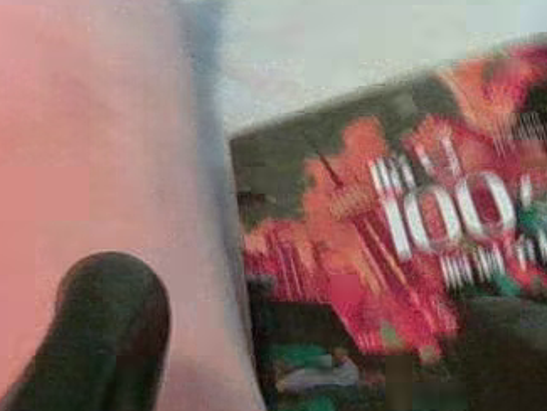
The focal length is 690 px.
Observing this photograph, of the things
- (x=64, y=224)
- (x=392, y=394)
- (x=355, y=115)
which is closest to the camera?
(x=64, y=224)

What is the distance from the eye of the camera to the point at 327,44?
33.5 cm

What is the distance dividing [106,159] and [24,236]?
1.22 inches

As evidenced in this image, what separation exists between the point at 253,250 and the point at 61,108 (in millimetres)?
124

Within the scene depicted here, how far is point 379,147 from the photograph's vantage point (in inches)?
11.38

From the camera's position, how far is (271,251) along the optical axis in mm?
273

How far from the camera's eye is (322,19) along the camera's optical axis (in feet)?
1.137

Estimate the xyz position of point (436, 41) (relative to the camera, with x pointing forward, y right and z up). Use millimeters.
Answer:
(316, 73, 74)

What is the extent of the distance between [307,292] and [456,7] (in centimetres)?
15.9

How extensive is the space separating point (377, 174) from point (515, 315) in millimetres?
190

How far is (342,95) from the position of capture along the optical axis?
1.027 ft

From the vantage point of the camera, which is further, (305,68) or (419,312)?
(305,68)

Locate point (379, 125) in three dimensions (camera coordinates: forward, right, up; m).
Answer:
(0.297, 0.045, 0.034)

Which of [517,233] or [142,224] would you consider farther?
[517,233]

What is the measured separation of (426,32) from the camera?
321 mm

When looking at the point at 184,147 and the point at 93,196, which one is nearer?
the point at 93,196

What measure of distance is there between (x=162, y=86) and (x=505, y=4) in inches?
7.54

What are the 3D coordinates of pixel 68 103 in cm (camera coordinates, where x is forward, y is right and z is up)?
(17.0, -5.1, 2.5)

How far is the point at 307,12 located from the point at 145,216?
0.223 m

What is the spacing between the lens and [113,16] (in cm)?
20.1

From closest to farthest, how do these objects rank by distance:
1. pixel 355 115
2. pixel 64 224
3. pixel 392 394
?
1. pixel 64 224
2. pixel 392 394
3. pixel 355 115

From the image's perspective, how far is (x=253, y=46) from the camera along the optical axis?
0.350m

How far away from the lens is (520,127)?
0.902 feet
